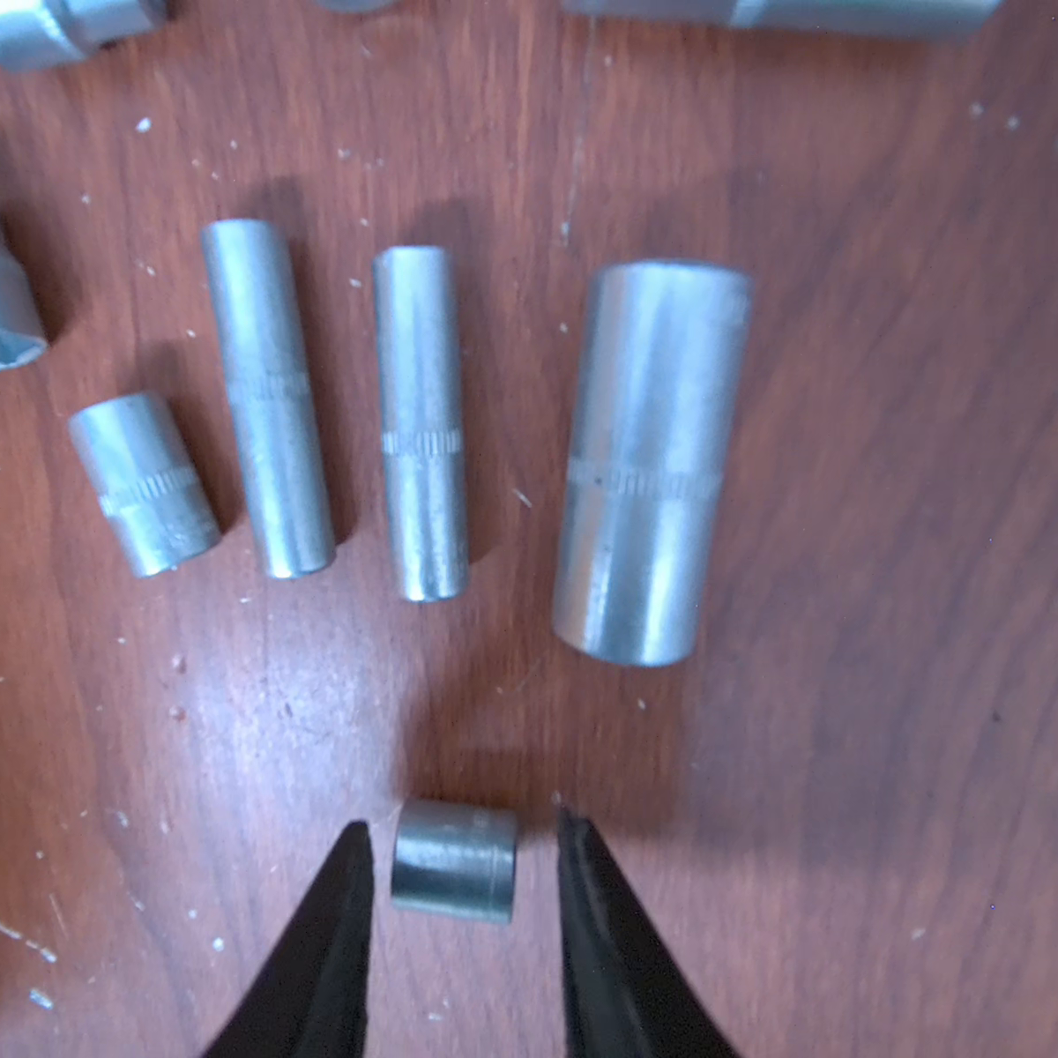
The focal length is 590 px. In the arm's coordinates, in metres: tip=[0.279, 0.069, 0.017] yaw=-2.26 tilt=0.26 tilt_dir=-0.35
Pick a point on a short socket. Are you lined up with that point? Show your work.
Short socket: at (455, 862)
Going straight down, the gripper lands at: (481, 859)
Gap right in the picture ≈ -0.004 m
Gap up in the picture ≈ 0.000 m
Picture right, in the arm's axes = (cos(yaw), sin(yaw)) = (cos(-2.26), sin(-2.26)) = (-0.636, -0.772)
Picture up, in the arm's axes = (-sin(yaw), cos(yaw)) = (0.772, -0.636)
Move = gap right × picture right + gap up × picture up = -0.004 × (-0.636, -0.772) + 0.000 × (0.772, -0.636) = (0.003, 0.003) m
Target = tip + move = (0.279, 0.069) + (0.003, 0.003) = (0.282, 0.072) m
Distance to move = √(0.003² + 0.003²) = 0.004 m
Lined up (within 0.02 m)? 0.004 < 0.02, so yes
